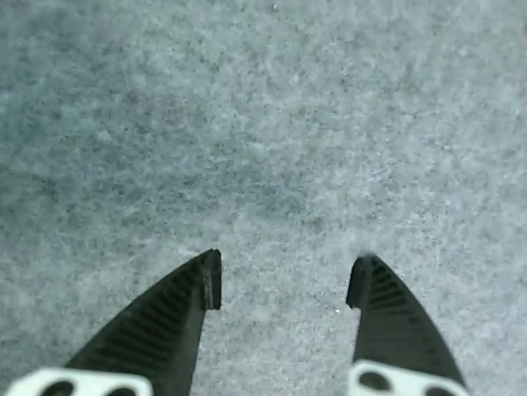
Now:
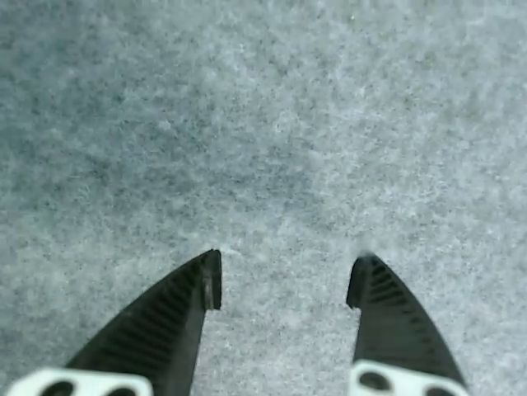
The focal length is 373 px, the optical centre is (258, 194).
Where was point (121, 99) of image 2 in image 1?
[60, 115]
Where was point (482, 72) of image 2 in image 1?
[414, 44]
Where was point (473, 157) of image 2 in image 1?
[418, 129]
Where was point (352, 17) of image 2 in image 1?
[277, 7]
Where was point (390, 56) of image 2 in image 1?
[320, 41]
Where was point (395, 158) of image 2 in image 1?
[340, 141]
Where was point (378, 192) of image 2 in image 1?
[328, 176]
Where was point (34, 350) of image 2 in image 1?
[11, 373]
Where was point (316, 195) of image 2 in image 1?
[268, 187]
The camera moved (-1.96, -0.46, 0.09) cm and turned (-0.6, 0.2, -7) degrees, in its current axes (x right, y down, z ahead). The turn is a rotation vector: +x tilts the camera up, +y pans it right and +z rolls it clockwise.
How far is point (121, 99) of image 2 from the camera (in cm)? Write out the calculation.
In image 1: (60, 115)
Lens distortion: small
With the camera's turn undone = (60, 115) rotated by (0.6, -0.2, 7) degrees = (69, 87)
Parallax in x = 69 - 121 = -52 px
Pixels from centre = 69 - 258 = -189 px
Depth = (focal length * move right - pixels from centre * move ahead) / parallax = (373 * (-1.96) - (-189) * 0.09) / (-52) = (-731.08 - (-17.01)) / (-52) = -714.07 / (-52) = 13.7 cm
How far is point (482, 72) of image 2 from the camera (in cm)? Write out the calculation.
In image 1: (414, 44)
Lens distortion: small
With the camera's turn undone = (414, 44) rotated by (0.6, -0.2, 7) degrees = (430, 60)
Parallax in x = 430 - 482 = -52 px
Pixels from centre = 430 - 258 = 172 px
Depth = (focal length * move right - pixels from centre * move ahead) / parallax = (373 * (-1.96) - 172 * 0.09) / (-52) = (-731.08 - 15.48) / (-52) = -746.56 / (-52) = 14.4 cm
